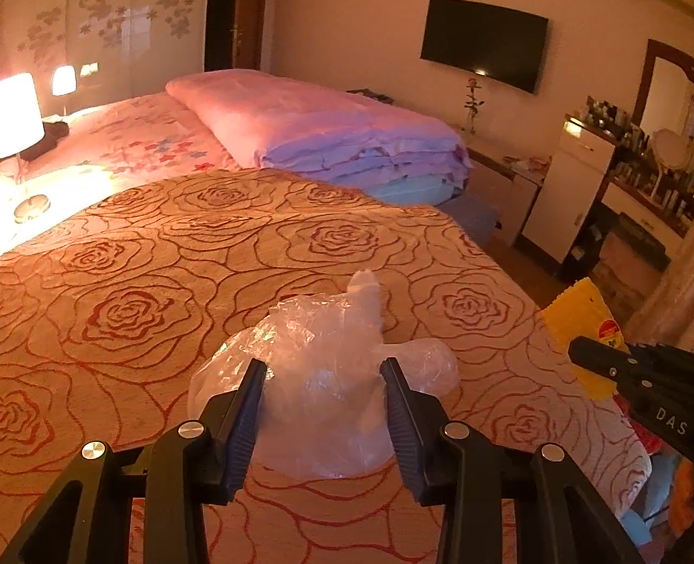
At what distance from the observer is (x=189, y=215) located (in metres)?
0.376

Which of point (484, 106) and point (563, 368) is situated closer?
point (563, 368)

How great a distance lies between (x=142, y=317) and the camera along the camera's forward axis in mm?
223

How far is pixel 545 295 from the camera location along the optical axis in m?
1.390

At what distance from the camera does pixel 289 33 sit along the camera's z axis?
3108 mm

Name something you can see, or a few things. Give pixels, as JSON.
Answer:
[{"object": "crumpled clear plastic bag", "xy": [322, 360]}]

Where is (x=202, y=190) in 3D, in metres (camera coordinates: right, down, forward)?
(-0.203, -0.131, 0.429)

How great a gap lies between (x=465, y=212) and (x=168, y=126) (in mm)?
1202

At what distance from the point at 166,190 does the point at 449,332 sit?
0.410m

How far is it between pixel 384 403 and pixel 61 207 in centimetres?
85.7

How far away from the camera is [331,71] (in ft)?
9.417

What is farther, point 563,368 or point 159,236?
point 159,236

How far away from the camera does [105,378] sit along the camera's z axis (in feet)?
0.575

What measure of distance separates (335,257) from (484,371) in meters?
0.175

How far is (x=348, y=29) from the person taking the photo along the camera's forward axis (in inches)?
97.17

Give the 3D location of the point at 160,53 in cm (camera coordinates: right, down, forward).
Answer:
(-183.2, -235.8, 239.9)

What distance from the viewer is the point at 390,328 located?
10.50 inches
